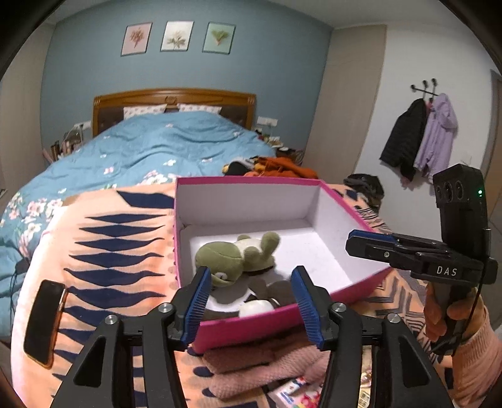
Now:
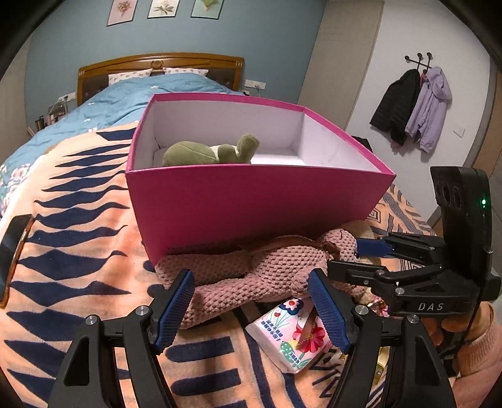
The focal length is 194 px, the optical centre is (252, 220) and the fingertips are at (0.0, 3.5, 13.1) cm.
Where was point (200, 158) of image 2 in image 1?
[228, 262]
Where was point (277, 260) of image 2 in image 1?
[294, 357]
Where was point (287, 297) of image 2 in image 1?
[298, 375]
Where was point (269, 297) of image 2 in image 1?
[287, 376]
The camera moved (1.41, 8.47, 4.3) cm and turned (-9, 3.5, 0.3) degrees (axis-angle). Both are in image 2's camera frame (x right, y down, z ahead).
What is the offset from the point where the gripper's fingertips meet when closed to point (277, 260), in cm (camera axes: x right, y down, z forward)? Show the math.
Same point in image 1: (294, 357)
Lens distortion: too large to triangulate
Depth by eye ≈ 14.4 cm
Right of the camera = (x − centre x) × depth ÷ focal length = (277 − 252) × 14.4 ÷ 194 = 1.9 cm
Down from the camera = (y − centre y) × depth ÷ focal length = (260 − 220) × 14.4 ÷ 194 = 3.0 cm
From the fingertips = (right, down, depth) − fingertips = (1.9, 3.0, 14.4) − (0.0, 3.5, 13.1) = (1.9, -0.5, 1.3) cm
Would the fingertips close on that exact spot? maybe
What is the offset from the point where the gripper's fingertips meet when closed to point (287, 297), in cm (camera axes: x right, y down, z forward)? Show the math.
Same point in image 1: (298, 375)
Lens distortion: too large to triangulate
Depth by eye ≈ 14.9 cm
Right of the camera ≈ 2.9 cm
Down from the camera ≈ 6.3 cm
From the fingertips = (right, down, depth) − fingertips = (2.9, 6.3, 14.9) − (0.0, 3.5, 13.1) = (2.9, 2.8, 1.8) cm
Would the fingertips close on that exact spot? no
